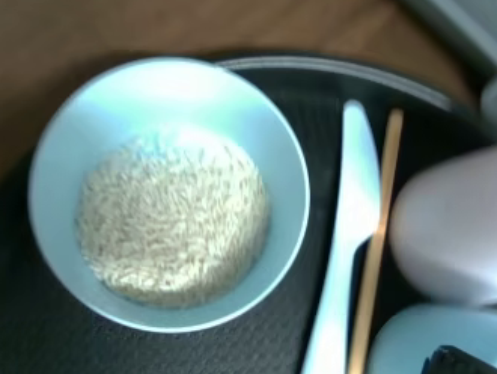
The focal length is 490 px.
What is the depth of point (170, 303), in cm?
23.0
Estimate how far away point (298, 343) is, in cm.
24.6
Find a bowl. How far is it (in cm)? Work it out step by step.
Position in the image: (164, 92)
Edges: (29, 194), (307, 194)
Span in pixels = 307 - 29 = 278 px
Actual span ~ 12.1 cm
Depth = focal length * actual span / span in pixels = 490 * 12.1 / 278 = 21.3 cm
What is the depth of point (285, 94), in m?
0.271
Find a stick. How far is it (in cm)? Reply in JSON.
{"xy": [392, 139], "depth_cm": 26.5}
